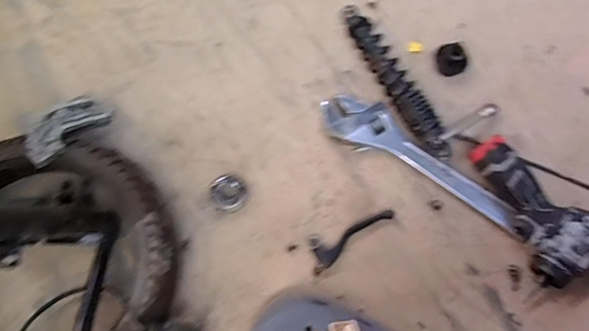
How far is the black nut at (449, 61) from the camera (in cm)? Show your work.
Endpoints: (451, 43), (451, 76)
True size ≈ 5.2 cm
Size in pixels = 76 − 43 = 33 px
Focal length ≈ 420 px
Depth = focal length × true size ÷ size in pixels = 420 × 5.2 ÷ 33 = 66.2 cm
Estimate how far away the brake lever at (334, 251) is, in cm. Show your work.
Endpoints: (320, 264), (392, 209)
True size ≈ 12.6 cm
Size in pixels = √((392 − 320)² + (264 − 209)²) = 91 px
Depth = focal length × true size ÷ size in pixels = 420 × 12.6 ÷ 91 = 58.2 cm
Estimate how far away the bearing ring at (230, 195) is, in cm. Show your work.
Endpoints: (209, 192), (247, 192)
True size ≈ 5.5 cm
Size in pixels = 247 − 209 = 38 px
Depth = focal length × true size ÷ size in pixels = 420 × 5.5 ÷ 38 = 60.8 cm
